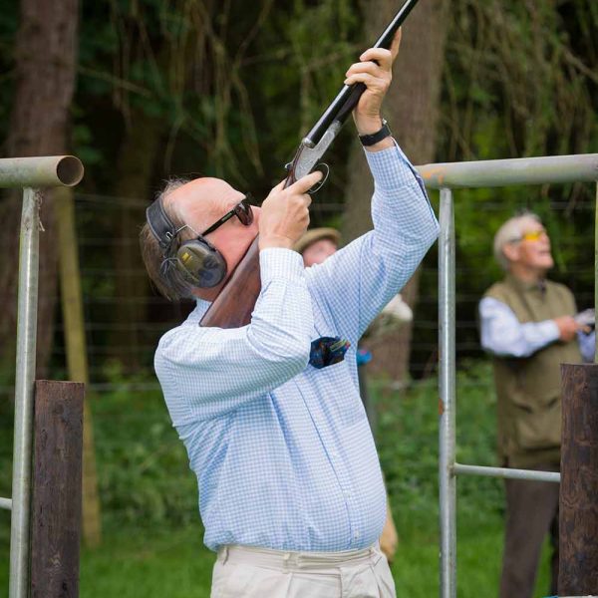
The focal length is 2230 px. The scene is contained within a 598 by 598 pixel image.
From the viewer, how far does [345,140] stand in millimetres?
20362

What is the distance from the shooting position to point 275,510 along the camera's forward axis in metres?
4.60

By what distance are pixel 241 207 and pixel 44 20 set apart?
7899 millimetres

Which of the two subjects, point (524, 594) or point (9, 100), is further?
point (9, 100)

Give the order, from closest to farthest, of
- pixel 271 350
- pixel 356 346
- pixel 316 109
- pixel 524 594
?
pixel 271 350 → pixel 356 346 → pixel 524 594 → pixel 316 109

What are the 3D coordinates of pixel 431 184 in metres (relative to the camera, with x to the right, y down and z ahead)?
(0.31, -0.27, 5.21)

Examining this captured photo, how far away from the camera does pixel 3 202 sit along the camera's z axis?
1269 cm

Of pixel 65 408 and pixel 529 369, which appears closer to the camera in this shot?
pixel 65 408

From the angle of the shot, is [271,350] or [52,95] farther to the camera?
[52,95]

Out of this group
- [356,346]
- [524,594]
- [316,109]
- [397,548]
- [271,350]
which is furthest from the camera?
[316,109]

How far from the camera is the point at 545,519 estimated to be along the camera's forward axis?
29.3 feet

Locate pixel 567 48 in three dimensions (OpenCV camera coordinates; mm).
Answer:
(1568, -1463, 13017)

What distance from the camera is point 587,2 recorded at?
12.4 m

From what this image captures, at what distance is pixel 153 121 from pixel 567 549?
1712cm

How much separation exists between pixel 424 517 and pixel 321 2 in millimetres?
4489

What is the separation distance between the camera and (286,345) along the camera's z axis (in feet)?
14.2

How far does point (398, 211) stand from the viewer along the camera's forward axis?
4817 mm

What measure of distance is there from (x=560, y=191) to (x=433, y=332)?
590 centimetres

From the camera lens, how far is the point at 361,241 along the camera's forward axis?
16.4 feet

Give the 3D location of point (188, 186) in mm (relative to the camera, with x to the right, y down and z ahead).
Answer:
(-243, -247, 4917)

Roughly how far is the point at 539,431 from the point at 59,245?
10.6ft

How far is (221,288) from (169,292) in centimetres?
33

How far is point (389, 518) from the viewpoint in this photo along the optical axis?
8.06 metres
